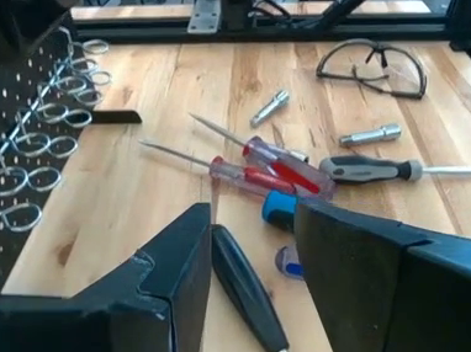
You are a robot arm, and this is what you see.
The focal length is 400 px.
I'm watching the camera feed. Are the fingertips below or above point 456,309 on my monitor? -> above
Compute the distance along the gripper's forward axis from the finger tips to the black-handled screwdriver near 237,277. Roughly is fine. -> about 0.17 metres
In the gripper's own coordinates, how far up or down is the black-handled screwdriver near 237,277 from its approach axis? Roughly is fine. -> down 0.15 metres
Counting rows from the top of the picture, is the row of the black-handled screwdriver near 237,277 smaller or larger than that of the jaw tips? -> larger
